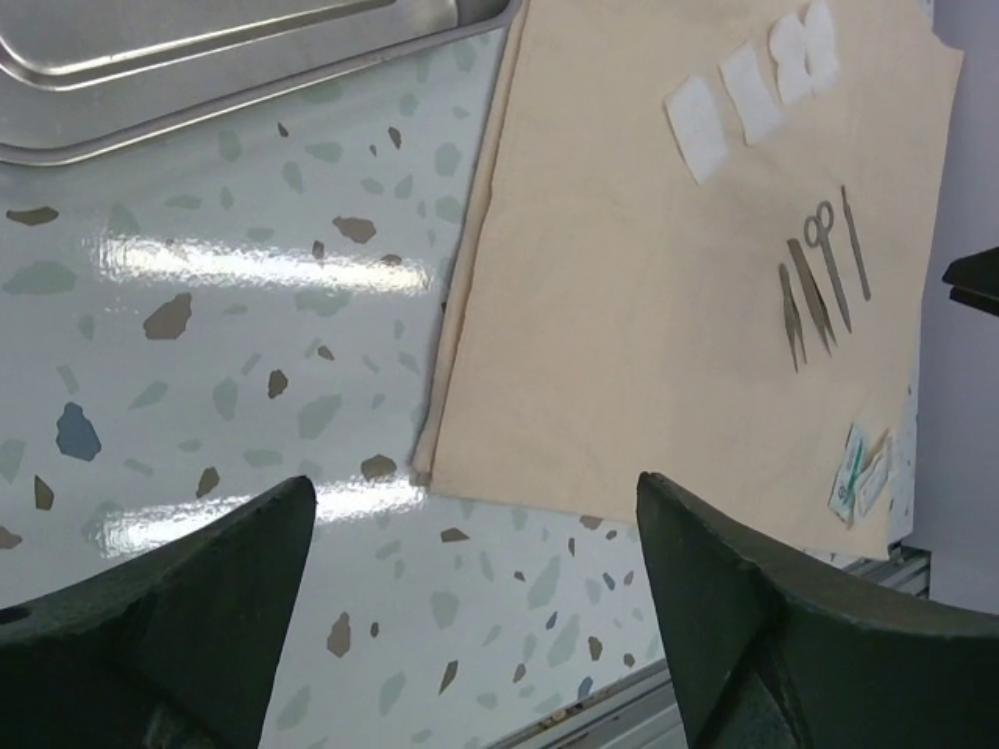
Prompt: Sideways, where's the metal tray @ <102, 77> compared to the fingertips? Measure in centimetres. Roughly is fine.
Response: 14 cm to the left.

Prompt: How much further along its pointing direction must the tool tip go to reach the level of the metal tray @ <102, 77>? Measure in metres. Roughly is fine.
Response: Approximately 0.15 m.

